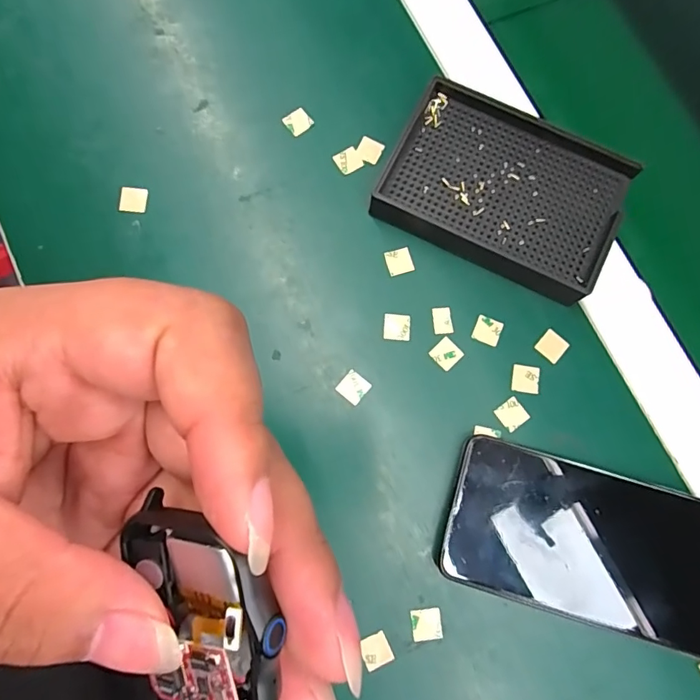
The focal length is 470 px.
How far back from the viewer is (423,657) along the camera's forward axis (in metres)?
0.249

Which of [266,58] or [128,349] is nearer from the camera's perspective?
[128,349]

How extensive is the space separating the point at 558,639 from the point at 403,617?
8.2cm

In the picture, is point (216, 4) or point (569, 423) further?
point (216, 4)

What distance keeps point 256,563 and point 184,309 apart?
0.049m

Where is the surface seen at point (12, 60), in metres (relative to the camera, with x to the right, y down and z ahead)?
(-0.222, -0.190, 0.308)

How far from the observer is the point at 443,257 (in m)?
0.289

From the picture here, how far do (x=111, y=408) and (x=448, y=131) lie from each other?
0.263 m

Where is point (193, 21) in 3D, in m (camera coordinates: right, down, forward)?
(-0.106, -0.223, 0.318)

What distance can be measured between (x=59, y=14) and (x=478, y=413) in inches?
14.91

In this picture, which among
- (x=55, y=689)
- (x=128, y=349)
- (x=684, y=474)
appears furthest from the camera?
(x=684, y=474)

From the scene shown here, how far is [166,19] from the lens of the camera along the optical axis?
31.7 centimetres

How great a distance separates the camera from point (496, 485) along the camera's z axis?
25.4cm

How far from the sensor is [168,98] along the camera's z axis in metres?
0.306

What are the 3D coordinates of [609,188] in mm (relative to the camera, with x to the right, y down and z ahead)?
(157, -98, 284)

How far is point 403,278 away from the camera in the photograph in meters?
0.287

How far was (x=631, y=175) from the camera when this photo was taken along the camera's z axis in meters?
0.282

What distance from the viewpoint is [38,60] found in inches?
12.15

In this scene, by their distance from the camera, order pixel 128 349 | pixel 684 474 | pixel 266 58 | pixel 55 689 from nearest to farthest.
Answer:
pixel 128 349
pixel 55 689
pixel 684 474
pixel 266 58

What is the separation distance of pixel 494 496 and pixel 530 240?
0.489 feet

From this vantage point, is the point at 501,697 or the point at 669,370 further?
the point at 669,370

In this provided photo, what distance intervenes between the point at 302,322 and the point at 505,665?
8.51 inches

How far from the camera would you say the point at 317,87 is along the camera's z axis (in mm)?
310
